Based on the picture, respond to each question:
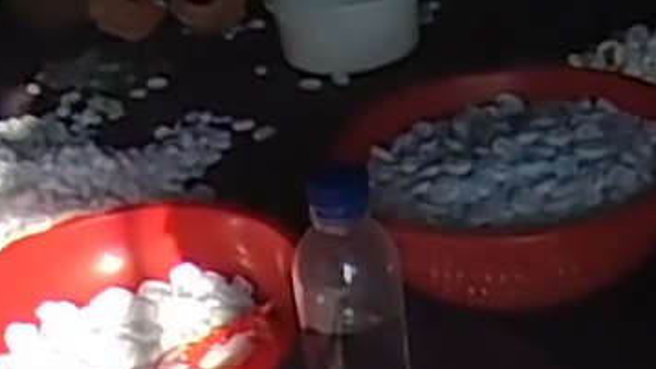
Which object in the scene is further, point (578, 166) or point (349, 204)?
point (578, 166)

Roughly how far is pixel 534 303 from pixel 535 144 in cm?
10.9

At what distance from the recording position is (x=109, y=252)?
2.602ft

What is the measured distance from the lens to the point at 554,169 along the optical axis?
737mm

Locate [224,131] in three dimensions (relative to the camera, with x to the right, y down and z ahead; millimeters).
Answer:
(-98, -50, 1101)

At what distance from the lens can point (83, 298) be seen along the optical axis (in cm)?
78.9

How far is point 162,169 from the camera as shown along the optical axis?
3.354 feet

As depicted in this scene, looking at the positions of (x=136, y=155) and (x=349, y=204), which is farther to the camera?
(x=136, y=155)

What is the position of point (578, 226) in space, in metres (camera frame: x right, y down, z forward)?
(0.149, 0.025, 0.677)

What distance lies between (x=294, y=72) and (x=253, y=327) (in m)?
0.542

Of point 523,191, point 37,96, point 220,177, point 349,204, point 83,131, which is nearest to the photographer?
point 349,204

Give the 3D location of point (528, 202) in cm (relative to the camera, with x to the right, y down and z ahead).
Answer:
(12.6, 1.1, 71.6)

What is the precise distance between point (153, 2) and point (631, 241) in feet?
2.501

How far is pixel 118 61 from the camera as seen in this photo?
4.192ft

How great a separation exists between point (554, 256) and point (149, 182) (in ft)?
1.396

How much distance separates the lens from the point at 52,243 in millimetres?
791

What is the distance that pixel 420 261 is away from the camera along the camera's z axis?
0.710 meters

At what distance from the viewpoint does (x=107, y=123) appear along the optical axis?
116.3cm

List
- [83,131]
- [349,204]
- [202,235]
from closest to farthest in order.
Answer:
[349,204], [202,235], [83,131]

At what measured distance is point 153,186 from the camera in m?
0.992

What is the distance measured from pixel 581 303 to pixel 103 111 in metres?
0.620

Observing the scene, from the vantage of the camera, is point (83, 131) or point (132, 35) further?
point (132, 35)

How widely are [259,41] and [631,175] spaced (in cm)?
61.4
